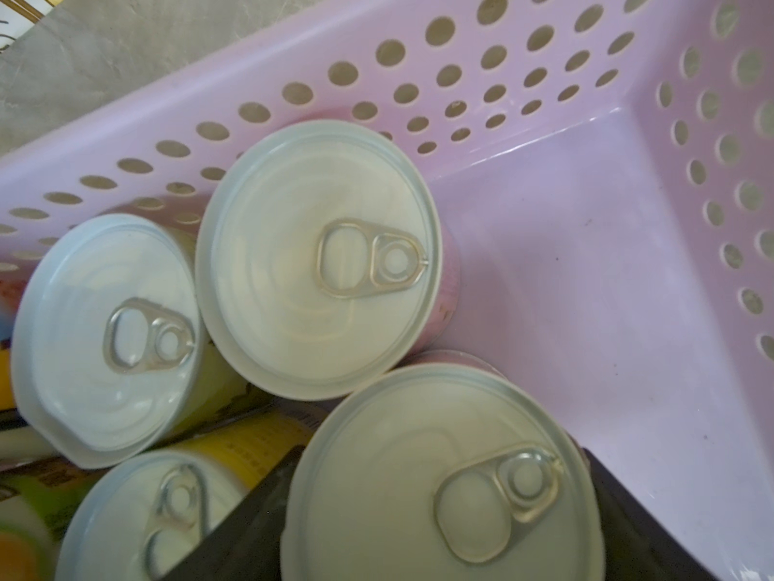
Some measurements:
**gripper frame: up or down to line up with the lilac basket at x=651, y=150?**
Up

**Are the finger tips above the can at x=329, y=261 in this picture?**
No

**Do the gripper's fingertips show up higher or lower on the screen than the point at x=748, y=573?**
Higher

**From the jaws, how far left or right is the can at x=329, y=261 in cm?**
3.0 cm to the left

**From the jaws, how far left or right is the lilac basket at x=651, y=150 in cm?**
9.2 cm to the right

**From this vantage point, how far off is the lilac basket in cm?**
Roughly 13.6 cm

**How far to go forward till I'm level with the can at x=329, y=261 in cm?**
Roughly 2.5 cm

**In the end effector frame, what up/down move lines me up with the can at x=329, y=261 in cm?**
5.0 cm up

